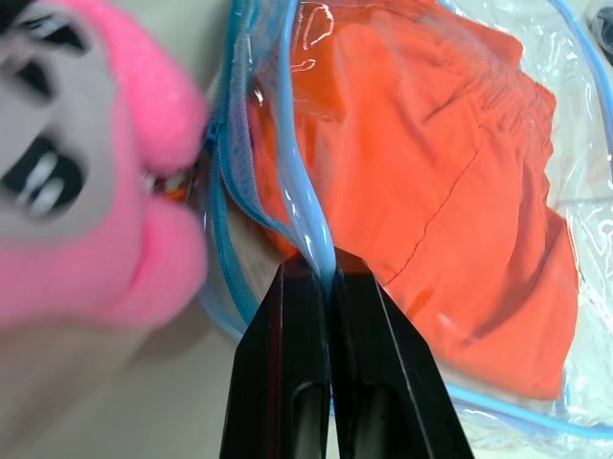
(1) Looking at this photo, what's the depth of the spot at pixel (405, 221), in meters? Reply in plain English.
Solution: The spot at pixel (405, 221) appears at a camera distance of 0.156 m.
(2) Along the viewing direction, how far away is the spot at pixel (301, 175), in meters? Reply in plain English.
Solution: From the viewpoint of this photo, the spot at pixel (301, 175) is 0.098 m away.
(3) Camera distance of the spot at pixel (303, 194), in meters? Reply in plain English.
Solution: The estimated depth of the spot at pixel (303, 194) from the camera is 0.093 m.
